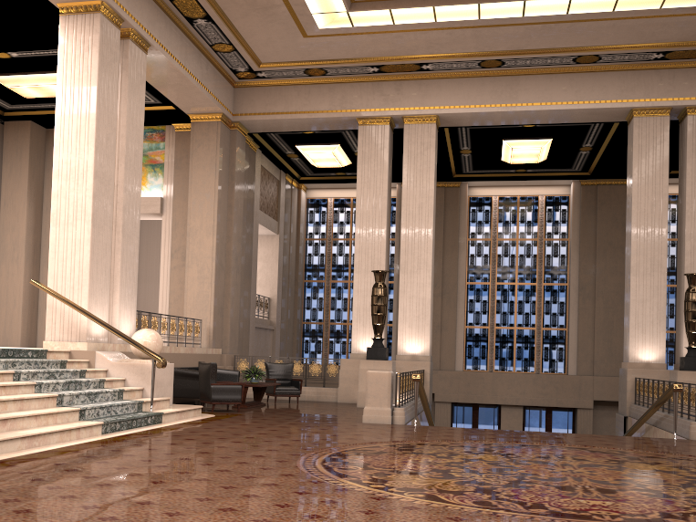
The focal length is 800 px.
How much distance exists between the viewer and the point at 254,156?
20739mm

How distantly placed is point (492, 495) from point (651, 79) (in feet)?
44.1

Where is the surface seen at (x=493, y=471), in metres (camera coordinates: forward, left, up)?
(7.44, -1.36, -1.96)

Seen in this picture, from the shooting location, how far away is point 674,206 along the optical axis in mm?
24120

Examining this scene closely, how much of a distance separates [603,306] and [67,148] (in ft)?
53.6

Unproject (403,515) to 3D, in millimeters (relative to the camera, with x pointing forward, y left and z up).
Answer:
(5117, -362, -1644)

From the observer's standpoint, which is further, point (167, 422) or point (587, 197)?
point (587, 197)

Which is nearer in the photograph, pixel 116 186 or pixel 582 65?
pixel 116 186

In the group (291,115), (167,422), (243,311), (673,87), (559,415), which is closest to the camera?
(167,422)

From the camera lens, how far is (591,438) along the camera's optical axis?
36.4ft

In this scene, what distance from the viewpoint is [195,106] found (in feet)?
58.0

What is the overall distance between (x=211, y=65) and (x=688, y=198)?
33.6ft

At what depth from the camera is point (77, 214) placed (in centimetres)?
1224

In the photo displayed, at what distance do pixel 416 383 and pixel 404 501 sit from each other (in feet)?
21.8

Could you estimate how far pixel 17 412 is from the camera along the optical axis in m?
8.33

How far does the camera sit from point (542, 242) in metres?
24.6

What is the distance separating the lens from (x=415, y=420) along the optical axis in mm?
12171

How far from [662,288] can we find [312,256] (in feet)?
38.4

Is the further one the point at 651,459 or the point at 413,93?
the point at 413,93

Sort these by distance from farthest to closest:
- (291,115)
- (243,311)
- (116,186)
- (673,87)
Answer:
(243,311) → (291,115) → (673,87) → (116,186)

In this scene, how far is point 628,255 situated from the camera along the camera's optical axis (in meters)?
17.3

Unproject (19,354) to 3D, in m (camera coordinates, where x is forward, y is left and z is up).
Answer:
(10.63, 4.46, -1.26)

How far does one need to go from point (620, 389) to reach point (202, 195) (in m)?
9.99
